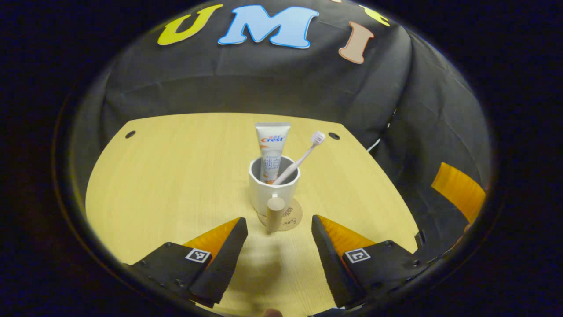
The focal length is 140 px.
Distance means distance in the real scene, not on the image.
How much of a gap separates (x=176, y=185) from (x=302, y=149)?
0.393m

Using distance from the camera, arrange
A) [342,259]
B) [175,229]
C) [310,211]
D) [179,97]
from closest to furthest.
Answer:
[342,259], [175,229], [310,211], [179,97]

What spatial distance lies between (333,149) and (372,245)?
492mm

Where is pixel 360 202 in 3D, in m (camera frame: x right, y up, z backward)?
(0.235, -0.134, -0.354)

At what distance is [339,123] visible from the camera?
2.337ft

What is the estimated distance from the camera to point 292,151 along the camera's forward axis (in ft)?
1.473

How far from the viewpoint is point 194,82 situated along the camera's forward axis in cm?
40.9

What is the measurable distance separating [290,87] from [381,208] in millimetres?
632

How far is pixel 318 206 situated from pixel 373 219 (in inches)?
7.42

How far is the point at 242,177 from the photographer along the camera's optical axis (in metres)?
0.331

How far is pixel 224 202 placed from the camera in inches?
10.60

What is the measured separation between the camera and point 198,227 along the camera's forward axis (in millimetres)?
210

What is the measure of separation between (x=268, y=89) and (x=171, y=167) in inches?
19.35

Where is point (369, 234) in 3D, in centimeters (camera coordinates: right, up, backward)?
(23.2, -21.6, -26.9)

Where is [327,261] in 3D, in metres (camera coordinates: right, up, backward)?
(0.034, -0.081, -0.074)

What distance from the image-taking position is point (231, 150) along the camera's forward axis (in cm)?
39.1

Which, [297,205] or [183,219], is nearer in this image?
[183,219]

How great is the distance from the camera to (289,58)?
0.421 m

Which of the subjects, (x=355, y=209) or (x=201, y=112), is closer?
(x=355, y=209)

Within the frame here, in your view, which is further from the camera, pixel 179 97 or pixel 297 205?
pixel 179 97

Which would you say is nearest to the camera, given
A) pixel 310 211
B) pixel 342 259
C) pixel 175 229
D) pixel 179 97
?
pixel 342 259

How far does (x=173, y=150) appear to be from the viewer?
1.095 ft

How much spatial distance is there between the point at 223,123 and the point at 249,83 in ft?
0.703
